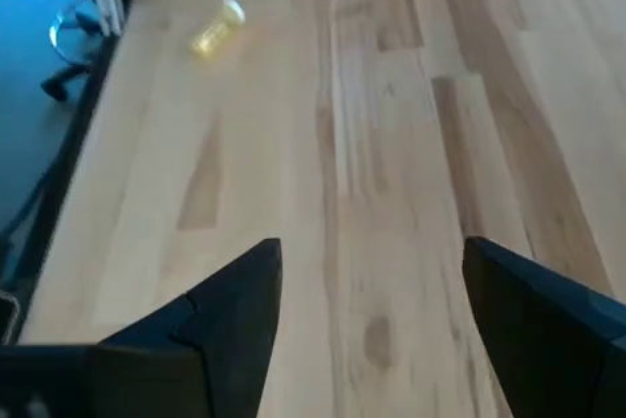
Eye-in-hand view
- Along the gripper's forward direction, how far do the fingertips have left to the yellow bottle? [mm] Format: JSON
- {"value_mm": 370}
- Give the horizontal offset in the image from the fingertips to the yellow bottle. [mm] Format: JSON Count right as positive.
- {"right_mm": -124}
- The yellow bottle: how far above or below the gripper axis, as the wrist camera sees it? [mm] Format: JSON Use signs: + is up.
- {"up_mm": 55}
